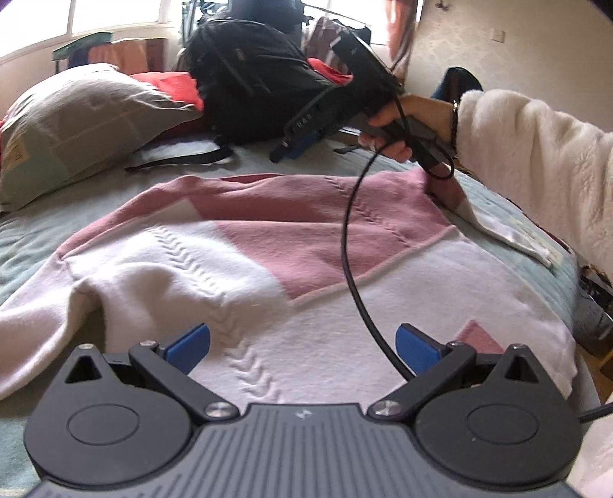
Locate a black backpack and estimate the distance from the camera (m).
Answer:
[264,88], 0.482 m

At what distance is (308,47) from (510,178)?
205.2cm

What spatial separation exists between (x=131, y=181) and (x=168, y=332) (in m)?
0.343

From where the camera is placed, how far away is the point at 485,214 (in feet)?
1.538

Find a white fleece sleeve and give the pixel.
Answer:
(536, 165)

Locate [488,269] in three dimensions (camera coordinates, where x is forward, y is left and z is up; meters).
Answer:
(0.305, -0.234, -0.014)

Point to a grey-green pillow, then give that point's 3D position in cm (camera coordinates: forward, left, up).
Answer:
(81, 126), at (36.6, 41.2, 24.4)

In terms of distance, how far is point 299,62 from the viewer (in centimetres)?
57.4

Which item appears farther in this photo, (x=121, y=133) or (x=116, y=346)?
(x=121, y=133)

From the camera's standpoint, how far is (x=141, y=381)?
0.264 feet

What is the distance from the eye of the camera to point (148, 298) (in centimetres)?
18.4

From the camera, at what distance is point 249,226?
0.299 m

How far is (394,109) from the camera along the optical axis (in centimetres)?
26.9

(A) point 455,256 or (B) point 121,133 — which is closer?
(A) point 455,256

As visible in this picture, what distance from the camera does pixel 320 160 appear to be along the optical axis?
55.3 centimetres

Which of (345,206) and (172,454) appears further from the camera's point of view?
(345,206)

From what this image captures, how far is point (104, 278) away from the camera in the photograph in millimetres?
159

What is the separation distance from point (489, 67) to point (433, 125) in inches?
64.95

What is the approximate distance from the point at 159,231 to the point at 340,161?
1.323 feet

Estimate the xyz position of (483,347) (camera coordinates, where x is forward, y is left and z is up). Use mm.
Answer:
(212, -163, -80)
